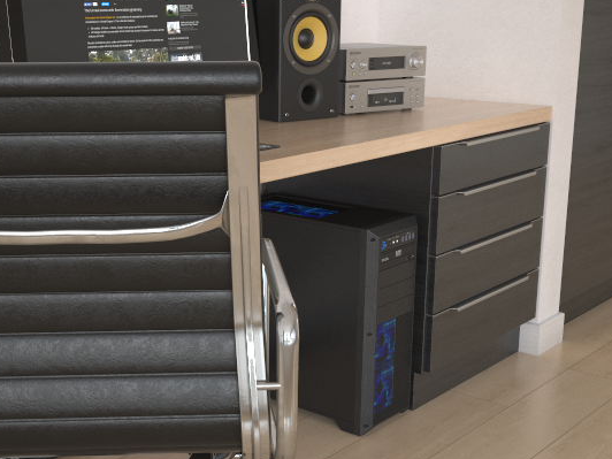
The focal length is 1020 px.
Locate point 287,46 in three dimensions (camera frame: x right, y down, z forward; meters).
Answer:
(-0.05, -0.45, 2.55)

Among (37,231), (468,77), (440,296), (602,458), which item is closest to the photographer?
(37,231)

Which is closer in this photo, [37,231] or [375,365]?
[37,231]

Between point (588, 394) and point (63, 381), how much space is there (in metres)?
1.89

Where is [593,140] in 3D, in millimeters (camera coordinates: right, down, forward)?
(887, -275, 3283)

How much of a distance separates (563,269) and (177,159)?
87.9 inches

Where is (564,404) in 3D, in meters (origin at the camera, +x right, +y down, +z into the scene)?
(0.68, 0.47, 2.79)

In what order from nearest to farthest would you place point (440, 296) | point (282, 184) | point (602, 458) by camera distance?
point (602, 458)
point (440, 296)
point (282, 184)

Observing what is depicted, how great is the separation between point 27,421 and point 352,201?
149cm

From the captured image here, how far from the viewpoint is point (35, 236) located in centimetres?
121

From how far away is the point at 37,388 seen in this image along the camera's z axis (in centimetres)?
134

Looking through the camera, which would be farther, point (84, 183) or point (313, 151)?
point (313, 151)

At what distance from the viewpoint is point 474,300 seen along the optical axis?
9.10 ft

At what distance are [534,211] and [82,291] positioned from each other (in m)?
1.95

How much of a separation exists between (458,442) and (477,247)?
0.53 metres

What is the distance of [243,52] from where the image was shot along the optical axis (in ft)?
8.22

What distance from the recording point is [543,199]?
3059 millimetres

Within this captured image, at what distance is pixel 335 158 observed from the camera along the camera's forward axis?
218cm

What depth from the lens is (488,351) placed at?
3.02 meters

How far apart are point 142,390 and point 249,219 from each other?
29cm

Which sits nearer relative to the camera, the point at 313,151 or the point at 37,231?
the point at 37,231

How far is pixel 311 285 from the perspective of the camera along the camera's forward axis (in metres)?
2.55

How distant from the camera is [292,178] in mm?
2816
